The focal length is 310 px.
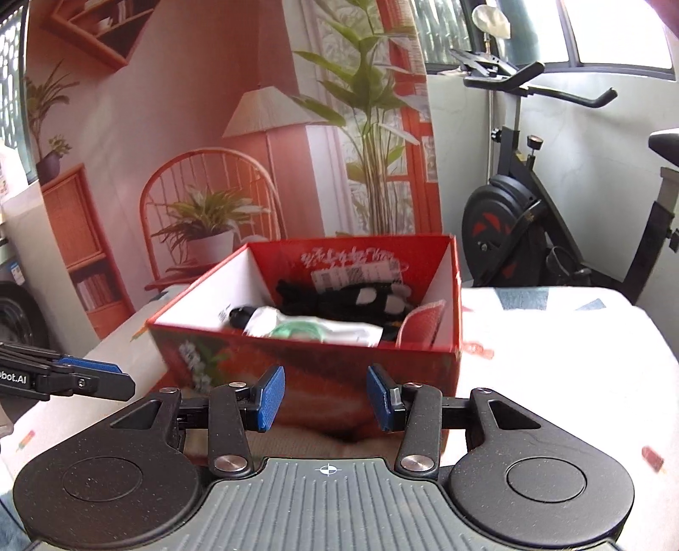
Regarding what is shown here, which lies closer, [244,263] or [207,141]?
[244,263]

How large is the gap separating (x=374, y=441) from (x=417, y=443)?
21.6 cm

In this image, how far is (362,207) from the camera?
92.5 cm

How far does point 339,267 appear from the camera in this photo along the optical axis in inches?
17.81

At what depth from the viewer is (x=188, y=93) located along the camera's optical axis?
2.235 ft

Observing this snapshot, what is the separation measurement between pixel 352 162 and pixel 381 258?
1.805ft

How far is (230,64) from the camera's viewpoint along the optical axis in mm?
667

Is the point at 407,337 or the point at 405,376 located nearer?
the point at 405,376

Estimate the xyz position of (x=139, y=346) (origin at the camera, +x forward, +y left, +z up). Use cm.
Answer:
(52.0, 34.6, -9.4)

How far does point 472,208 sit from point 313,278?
3.183 feet

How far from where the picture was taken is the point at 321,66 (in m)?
0.716

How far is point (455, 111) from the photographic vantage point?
3.674 feet

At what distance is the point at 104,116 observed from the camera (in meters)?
0.641

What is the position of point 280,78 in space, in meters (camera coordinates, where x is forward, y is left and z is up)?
(0.713, 0.118, 0.595)

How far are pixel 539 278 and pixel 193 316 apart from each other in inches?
40.49

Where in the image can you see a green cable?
[314, 329]

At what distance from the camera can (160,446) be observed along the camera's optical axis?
58mm
